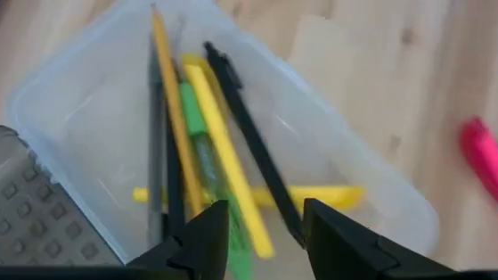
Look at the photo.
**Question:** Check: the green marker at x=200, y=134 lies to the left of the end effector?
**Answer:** Yep

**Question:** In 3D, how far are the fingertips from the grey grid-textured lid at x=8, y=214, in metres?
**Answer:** Estimated at 0.184 m.

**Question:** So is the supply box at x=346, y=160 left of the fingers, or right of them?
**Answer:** Right for the supply box at x=346, y=160.

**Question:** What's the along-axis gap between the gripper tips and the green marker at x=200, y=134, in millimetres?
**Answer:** Around 70 mm forward.

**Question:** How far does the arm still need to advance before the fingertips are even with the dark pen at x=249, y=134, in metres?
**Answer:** About 0.071 m.

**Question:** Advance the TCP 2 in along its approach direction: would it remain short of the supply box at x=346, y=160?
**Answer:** Yep

